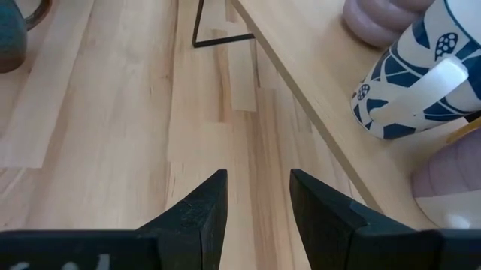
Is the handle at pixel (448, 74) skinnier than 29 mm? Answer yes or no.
Yes

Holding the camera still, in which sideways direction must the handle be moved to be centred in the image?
left

